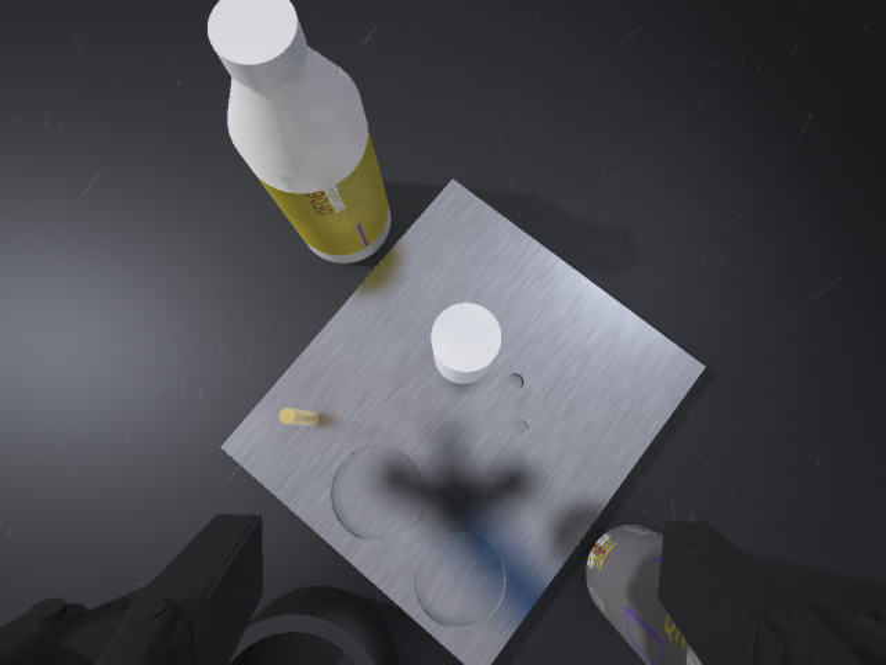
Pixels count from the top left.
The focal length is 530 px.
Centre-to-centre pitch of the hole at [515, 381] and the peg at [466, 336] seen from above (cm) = 3.4
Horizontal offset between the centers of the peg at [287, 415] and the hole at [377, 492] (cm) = 5.6
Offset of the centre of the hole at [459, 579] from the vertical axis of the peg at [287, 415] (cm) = 12.0
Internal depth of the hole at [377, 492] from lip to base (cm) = 0.5
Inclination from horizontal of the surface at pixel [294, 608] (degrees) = 89
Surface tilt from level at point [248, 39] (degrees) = 0
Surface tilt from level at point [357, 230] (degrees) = 90
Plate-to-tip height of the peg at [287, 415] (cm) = 4.7
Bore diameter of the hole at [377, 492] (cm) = 5.2
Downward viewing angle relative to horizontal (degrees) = 79
